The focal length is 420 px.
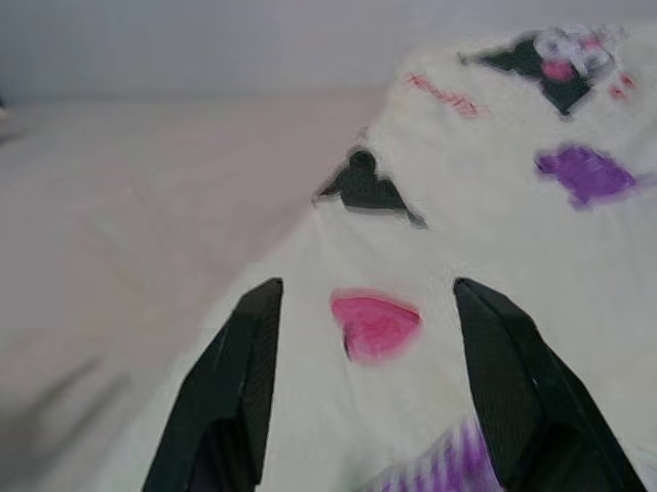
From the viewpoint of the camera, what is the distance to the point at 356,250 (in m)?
0.367

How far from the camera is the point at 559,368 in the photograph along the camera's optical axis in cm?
7.4

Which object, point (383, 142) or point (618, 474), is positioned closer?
point (618, 474)

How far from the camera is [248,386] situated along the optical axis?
74 mm

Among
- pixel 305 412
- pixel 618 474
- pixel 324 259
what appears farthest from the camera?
pixel 324 259

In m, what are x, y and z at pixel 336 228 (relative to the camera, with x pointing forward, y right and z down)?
(0.396, 0.004, -0.014)

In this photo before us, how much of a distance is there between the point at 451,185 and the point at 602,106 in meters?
0.255

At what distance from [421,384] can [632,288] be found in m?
0.176

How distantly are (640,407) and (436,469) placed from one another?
0.370 feet

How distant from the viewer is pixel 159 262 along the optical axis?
49.4 cm

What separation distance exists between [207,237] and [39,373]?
22.1 cm

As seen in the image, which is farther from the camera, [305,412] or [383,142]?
[383,142]

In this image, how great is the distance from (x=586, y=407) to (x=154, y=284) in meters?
0.460

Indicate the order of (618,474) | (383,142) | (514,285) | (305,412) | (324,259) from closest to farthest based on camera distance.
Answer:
1. (618,474)
2. (305,412)
3. (514,285)
4. (324,259)
5. (383,142)

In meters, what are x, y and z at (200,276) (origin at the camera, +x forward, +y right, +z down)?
(0.458, -0.143, 0.036)

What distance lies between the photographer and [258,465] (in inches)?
3.04

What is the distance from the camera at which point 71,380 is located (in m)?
0.364

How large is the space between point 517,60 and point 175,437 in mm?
700

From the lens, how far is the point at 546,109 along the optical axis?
1.763 ft

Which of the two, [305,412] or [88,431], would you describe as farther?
[88,431]

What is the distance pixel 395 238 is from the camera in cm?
37.9

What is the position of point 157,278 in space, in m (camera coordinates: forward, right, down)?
(0.471, -0.196, 0.040)

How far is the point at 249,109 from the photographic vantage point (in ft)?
2.883
